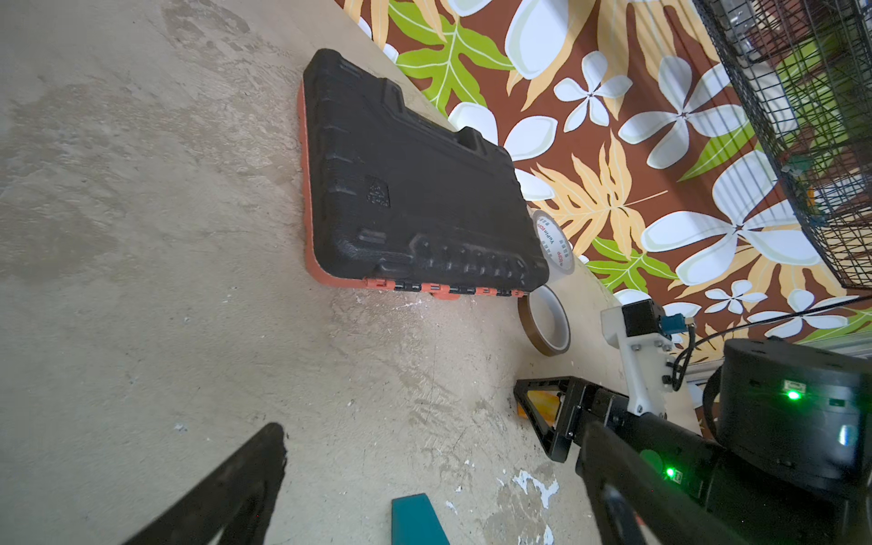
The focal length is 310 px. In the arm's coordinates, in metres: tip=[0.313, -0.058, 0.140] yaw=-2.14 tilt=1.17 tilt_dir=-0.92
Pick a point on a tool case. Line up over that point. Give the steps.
Tool case: at (416, 210)
Going straight down, the gripper lands at: (290, 465)
Offset right in the picture ≈ 0.039 m
Offset up in the picture ≈ 0.162 m
Picture right, in the arm's axes = (cos(yaw), sin(yaw)) = (cos(-2.14), sin(-2.14)) = (-0.539, -0.842)
Picture up, in the arm's axes = (-sin(yaw), cos(yaw)) = (0.842, -0.539)
Move = offset right × picture right + offset up × picture up = 0.039 × (-0.539, -0.842) + 0.162 × (0.842, -0.539) = (0.115, -0.120) m
Target = tip + move = (0.313, -0.058) + (0.115, -0.120) = (0.428, -0.178) m
Length of the move = √(0.115² + (-0.120)²) = 0.166 m
Lined up before the move (within 0.02 m)? 0.166 ≥ 0.02, so no
